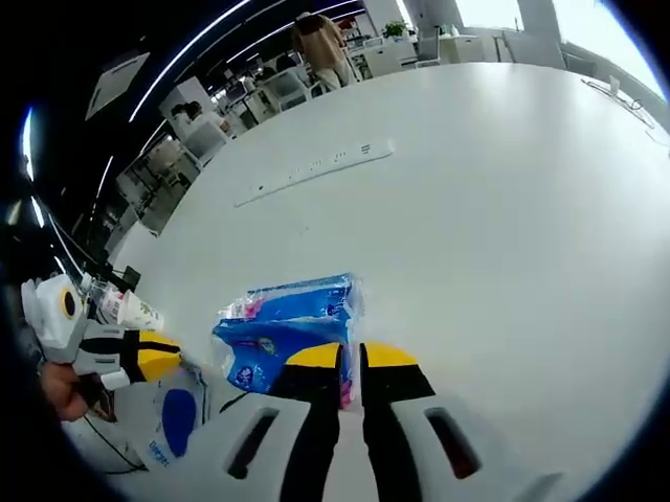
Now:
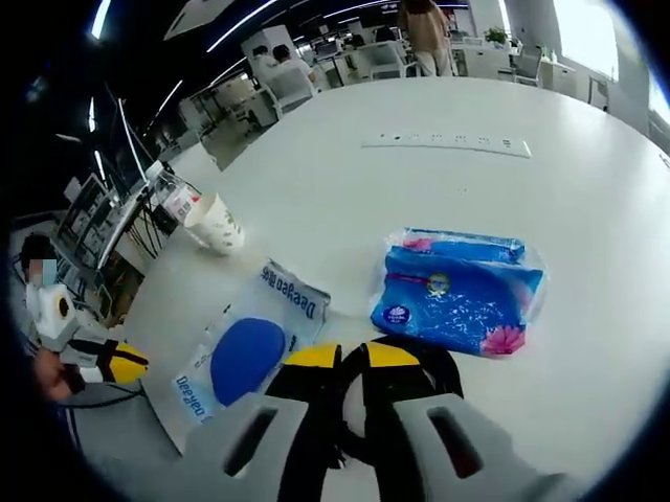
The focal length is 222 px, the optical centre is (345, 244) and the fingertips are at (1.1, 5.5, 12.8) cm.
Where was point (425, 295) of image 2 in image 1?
[261, 355]
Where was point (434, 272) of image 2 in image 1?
[258, 335]
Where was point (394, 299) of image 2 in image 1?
[241, 362]
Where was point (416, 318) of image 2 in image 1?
[258, 376]
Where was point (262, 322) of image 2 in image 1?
[179, 391]
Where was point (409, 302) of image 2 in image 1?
[251, 363]
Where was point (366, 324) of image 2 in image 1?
[232, 384]
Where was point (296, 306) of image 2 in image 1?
[190, 376]
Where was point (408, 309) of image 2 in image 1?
[252, 369]
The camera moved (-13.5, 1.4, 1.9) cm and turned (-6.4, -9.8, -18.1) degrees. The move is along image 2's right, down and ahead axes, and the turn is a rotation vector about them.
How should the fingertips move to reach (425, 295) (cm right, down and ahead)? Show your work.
In image 1: (261, 355)
Lens distortion: too large to triangulate
Depth by eye ≈ 17.1 cm
Right of the camera ≈ 6.6 cm
Down from the camera ≈ 4.2 cm
From the fingertips = (right, down, depth) − fingertips = (6.6, 4.2, 17.1) − (1.1, 5.5, 12.8) = (5.5, -1.3, 4.3) cm
Between the fingers? no
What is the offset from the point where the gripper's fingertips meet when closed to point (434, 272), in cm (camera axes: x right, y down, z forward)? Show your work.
In image 1: (258, 335)
Lens distortion: too large to triangulate
Depth by eye ≈ 16.8 cm
Right of the camera ≈ 7.3 cm
Down from the camera ≈ 2.3 cm
From the fingertips = (right, down, depth) − fingertips = (7.3, 2.3, 16.8) − (1.1, 5.5, 12.8) = (6.2, -3.2, 4.0) cm
Between the fingers? no
